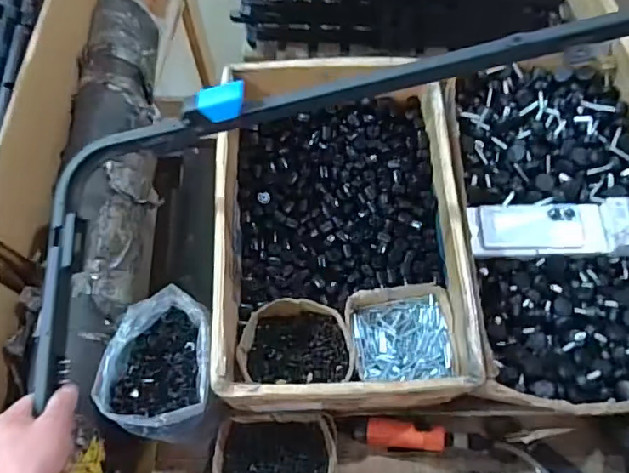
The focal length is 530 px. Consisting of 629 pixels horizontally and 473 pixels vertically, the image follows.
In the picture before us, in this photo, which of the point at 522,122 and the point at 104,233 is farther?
the point at 522,122

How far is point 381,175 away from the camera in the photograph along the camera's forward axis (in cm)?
89.5

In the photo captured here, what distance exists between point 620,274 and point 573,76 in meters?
0.362

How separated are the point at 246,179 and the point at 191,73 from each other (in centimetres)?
64.5

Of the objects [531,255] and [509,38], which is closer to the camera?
[509,38]

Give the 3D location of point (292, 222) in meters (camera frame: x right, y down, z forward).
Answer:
(-0.037, -0.024, 0.911)

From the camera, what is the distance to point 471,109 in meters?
0.951

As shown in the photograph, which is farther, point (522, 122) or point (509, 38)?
point (522, 122)

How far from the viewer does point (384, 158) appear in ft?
2.960

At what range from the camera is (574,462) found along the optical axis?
0.824 metres

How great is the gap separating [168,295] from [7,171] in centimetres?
27.1

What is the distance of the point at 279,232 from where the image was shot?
910 millimetres

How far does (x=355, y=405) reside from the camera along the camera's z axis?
76.0cm

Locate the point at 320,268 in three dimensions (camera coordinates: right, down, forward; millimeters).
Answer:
(11, 53, 884)

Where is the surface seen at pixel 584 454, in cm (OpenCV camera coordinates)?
(42.5, 34.3, 83.4)

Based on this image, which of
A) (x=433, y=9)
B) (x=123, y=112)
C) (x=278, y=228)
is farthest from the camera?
(x=433, y=9)

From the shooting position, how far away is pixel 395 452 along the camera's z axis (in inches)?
33.06

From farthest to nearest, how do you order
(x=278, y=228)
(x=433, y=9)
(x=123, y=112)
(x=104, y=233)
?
(x=433, y=9)
(x=278, y=228)
(x=123, y=112)
(x=104, y=233)

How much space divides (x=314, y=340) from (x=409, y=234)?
231mm

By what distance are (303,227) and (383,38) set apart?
1.097 metres

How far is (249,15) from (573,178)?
1162 millimetres

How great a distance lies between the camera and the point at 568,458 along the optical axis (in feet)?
2.719

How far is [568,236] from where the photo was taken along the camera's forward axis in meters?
0.865
